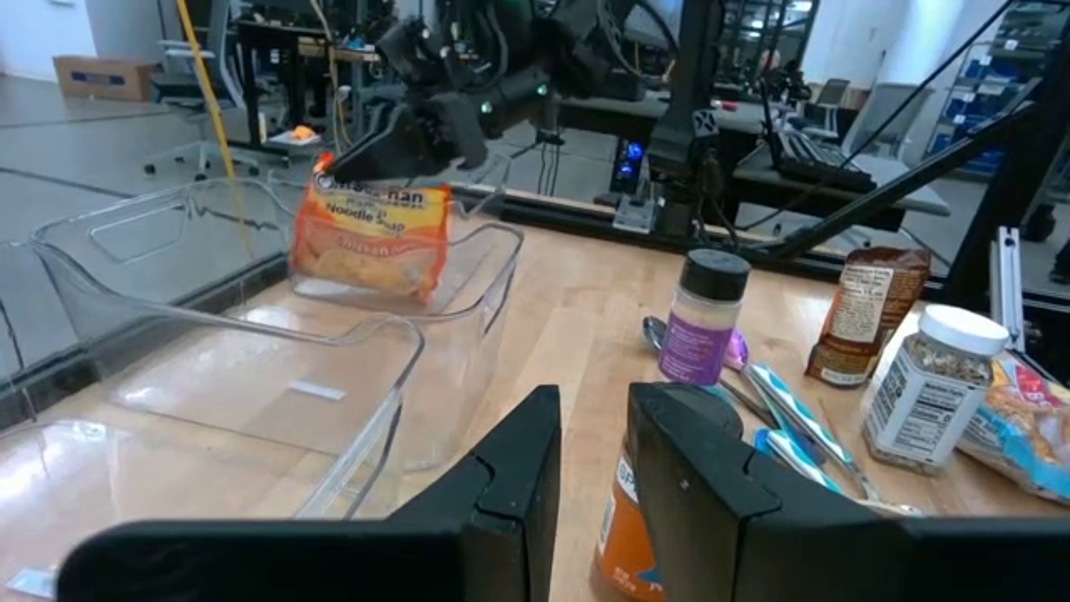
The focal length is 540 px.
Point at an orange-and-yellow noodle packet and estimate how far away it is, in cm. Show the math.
Pixel: (371, 234)
Opposite edges: (292, 229), (447, 245)
Span in pixels = √((447 - 292)² + (245 - 229)²) = 156 px
Actual span ≈ 12.5 cm
Depth = focal length · actual span / span in pixels = 540 · 12.5 / 156 = 43.3 cm
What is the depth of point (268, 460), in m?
0.305
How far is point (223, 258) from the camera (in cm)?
44.4
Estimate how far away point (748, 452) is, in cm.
7.4
